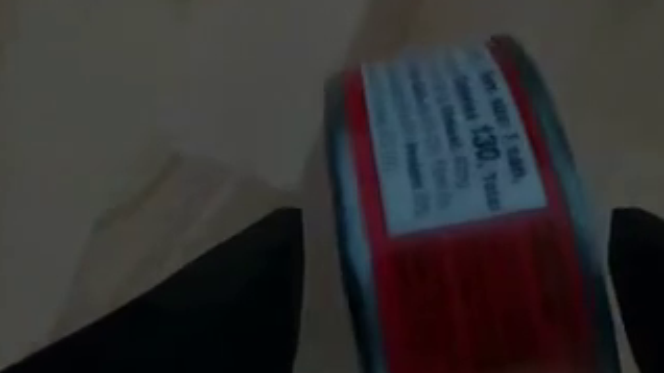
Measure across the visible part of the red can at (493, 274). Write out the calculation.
Real span ≈ 3.3 cm
Edge pixels: (349, 301), (598, 255)
Span in the image = sqrt((598 - 349)^2 + (301 - 255)^2) = 253 px
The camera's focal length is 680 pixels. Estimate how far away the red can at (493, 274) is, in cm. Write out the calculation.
Depth = focal length * real span / span in the image = 680 * 3.3 / 253 = 8.9 cm
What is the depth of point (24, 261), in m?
0.17
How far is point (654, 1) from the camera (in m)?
0.19
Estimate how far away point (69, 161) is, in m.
0.18
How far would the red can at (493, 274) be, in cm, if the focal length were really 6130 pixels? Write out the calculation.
Depth = focal length * real span / span in the image = 6130 * 3.3 / 253 = 80.0 cm
